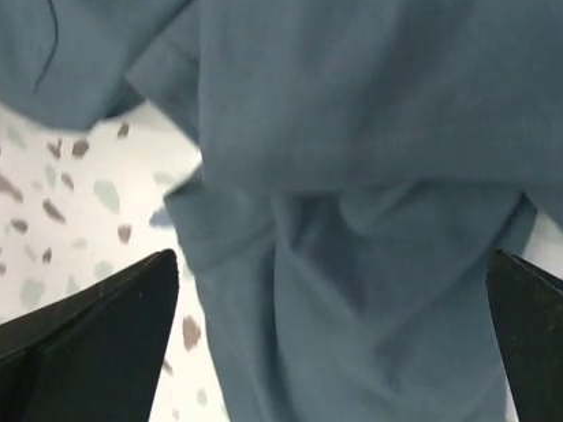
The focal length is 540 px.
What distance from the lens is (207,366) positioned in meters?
0.307

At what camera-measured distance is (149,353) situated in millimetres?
131

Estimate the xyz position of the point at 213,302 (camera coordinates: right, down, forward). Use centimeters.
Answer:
(-3.4, 4.6, 27.7)

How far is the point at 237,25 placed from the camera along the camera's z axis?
178 millimetres

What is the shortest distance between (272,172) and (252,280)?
7.5cm

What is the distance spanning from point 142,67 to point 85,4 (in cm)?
3.4

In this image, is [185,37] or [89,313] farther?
[185,37]

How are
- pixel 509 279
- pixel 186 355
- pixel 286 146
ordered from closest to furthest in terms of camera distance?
pixel 509 279 → pixel 286 146 → pixel 186 355

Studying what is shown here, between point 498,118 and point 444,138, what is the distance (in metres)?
0.019

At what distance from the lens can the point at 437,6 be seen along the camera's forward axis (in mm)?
159

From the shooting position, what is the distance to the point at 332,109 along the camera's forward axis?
0.572 ft

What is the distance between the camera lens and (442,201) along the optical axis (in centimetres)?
20.5

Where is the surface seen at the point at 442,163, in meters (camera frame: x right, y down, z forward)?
(0.056, -0.017, 0.183)

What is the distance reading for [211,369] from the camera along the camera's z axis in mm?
306

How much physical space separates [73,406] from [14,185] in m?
0.268

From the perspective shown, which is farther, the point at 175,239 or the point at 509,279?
the point at 175,239

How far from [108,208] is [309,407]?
0.493 ft

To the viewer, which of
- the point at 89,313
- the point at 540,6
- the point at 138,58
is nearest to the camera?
the point at 89,313

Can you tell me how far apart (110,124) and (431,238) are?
17.5 cm

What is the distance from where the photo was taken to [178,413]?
1.076 ft

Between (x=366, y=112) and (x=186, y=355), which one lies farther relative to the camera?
(x=186, y=355)

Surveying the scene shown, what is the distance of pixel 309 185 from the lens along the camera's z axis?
195mm

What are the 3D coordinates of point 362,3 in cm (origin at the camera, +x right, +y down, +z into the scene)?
(2.5, -6.4, 16.3)
